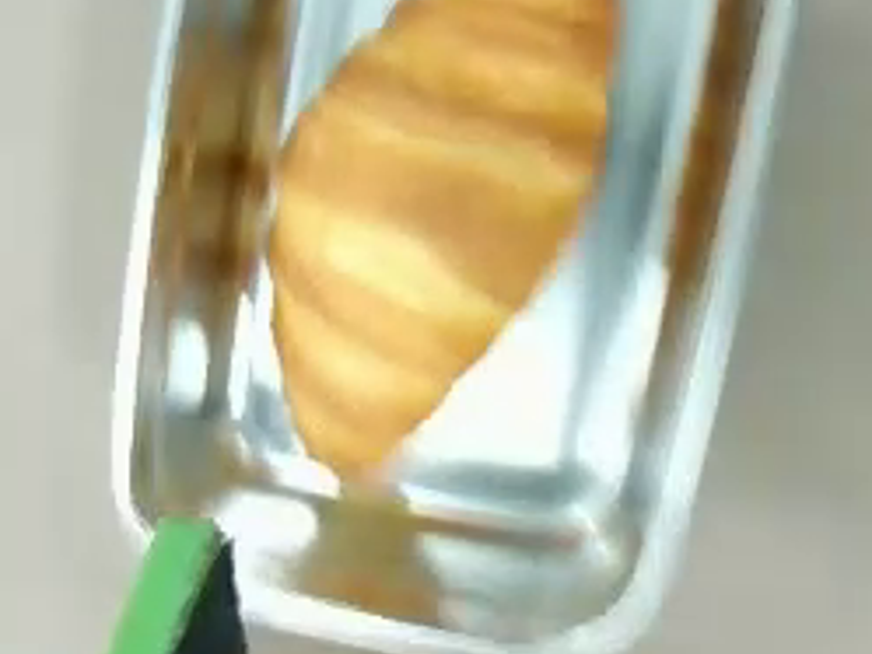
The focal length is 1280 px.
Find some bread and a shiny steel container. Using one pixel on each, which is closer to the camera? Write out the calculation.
Bread: at (439, 166), depth ≈ 27.0 cm
Shiny steel container: at (516, 543), depth ≈ 31.6 cm
Depths: 27.0 < 31.6
Answer: bread
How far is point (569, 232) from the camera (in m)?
0.286
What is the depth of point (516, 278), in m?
0.279
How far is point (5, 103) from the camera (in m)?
0.315
